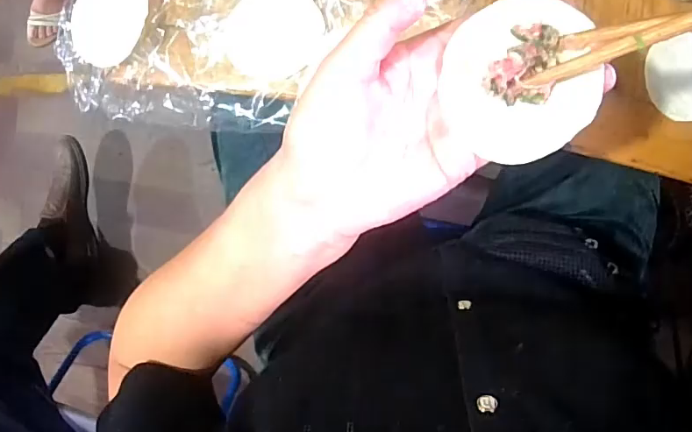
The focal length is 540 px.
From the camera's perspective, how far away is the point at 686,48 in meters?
0.35

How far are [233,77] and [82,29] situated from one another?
0.493 ft

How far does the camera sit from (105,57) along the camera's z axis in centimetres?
41.3

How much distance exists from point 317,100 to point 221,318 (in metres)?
0.16

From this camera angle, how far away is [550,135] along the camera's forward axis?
0.748 ft

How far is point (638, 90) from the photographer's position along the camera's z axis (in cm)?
36.6

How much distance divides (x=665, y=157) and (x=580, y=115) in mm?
214

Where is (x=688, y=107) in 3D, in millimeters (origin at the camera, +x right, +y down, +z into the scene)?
(267, -90, 356)

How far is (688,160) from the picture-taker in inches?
14.44

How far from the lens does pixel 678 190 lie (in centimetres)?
87.1

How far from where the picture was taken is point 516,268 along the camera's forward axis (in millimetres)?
388

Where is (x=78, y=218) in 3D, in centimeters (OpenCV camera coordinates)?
(-54.7, -0.3, 101.2)

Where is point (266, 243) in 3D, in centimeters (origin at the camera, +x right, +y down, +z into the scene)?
(-4.0, 1.4, 27.1)

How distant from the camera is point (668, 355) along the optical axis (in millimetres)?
978

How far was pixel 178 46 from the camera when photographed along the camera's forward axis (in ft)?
1.37
